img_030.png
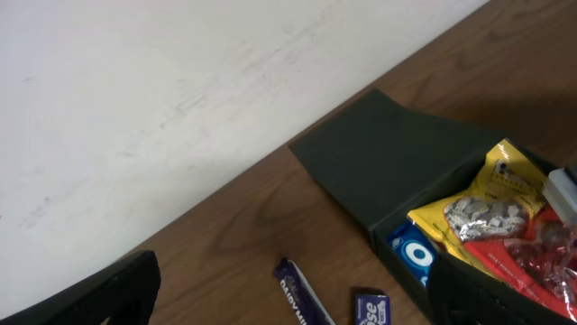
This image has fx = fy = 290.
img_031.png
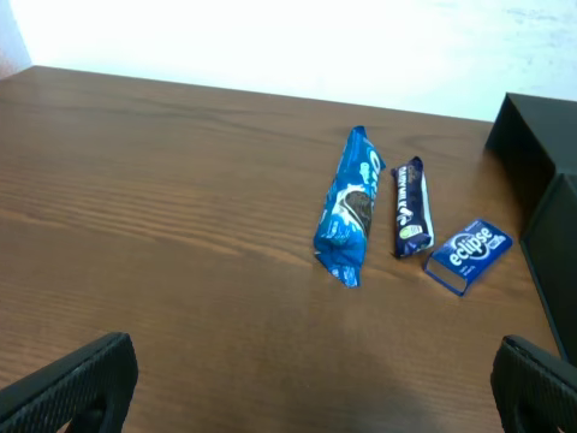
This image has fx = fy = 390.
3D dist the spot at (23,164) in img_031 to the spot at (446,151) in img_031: 49.0 cm
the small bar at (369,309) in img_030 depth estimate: 32.8 cm
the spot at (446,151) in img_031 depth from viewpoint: 48.8 cm
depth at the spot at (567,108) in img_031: 41.6 cm
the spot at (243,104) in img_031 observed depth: 57.8 cm
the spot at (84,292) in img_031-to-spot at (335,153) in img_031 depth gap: 17.3 cm
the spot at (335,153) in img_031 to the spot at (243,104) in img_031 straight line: 18.3 cm
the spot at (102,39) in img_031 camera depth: 64.0 cm
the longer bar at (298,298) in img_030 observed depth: 35.4 cm
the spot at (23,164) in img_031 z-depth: 43.3 cm
